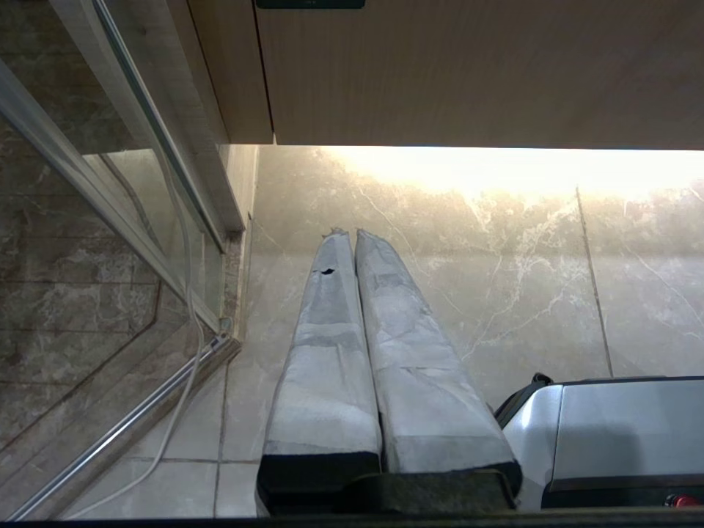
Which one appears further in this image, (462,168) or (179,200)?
(462,168)

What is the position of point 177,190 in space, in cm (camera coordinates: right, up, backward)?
(-16.7, 7.0, -43.6)

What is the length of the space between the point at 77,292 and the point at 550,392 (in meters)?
0.600

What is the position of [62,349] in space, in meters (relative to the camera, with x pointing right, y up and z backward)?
(-0.385, -0.114, -0.591)

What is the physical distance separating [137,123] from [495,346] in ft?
1.700

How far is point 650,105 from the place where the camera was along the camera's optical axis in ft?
1.655

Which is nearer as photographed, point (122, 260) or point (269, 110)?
point (269, 110)

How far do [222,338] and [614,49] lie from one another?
1.690ft

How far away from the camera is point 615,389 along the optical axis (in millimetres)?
483

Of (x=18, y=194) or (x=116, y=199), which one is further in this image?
(x=18, y=194)

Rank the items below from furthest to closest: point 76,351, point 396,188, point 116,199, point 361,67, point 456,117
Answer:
point 396,188, point 76,351, point 456,117, point 361,67, point 116,199

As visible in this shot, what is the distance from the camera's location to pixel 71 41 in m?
0.241

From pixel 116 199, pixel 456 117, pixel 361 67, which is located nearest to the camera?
pixel 116 199

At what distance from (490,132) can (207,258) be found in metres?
0.359

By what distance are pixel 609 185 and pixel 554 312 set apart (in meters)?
0.230

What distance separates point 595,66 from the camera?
1.470 ft

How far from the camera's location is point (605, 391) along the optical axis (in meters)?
0.481

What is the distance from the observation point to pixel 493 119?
512 mm

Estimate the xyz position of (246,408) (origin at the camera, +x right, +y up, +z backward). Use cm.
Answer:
(-14.0, -18.8, -60.4)

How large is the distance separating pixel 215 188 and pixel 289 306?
205 millimetres

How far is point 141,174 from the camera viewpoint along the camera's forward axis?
344 mm

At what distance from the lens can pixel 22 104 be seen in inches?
8.08

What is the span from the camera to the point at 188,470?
0.567m
